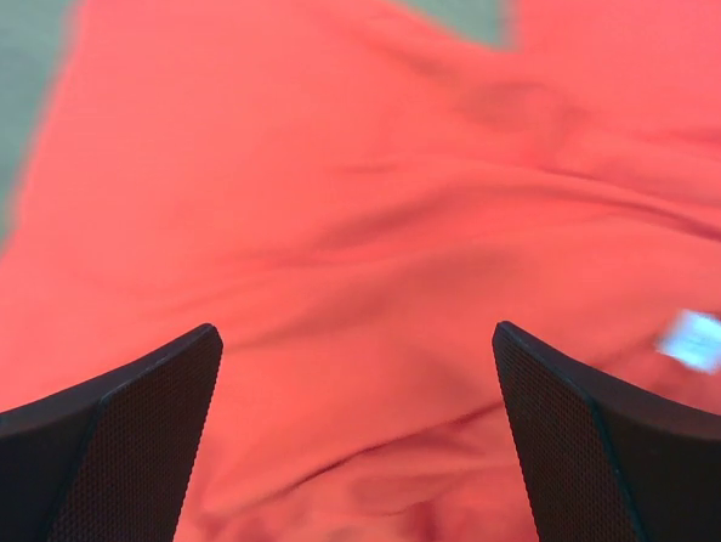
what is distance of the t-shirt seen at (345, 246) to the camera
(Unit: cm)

29.7cm

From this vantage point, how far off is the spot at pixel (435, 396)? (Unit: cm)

28.2cm

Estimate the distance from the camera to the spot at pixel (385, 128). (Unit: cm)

29.2cm

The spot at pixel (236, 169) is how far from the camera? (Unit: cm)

31.7cm

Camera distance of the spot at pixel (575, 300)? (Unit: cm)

26.3cm

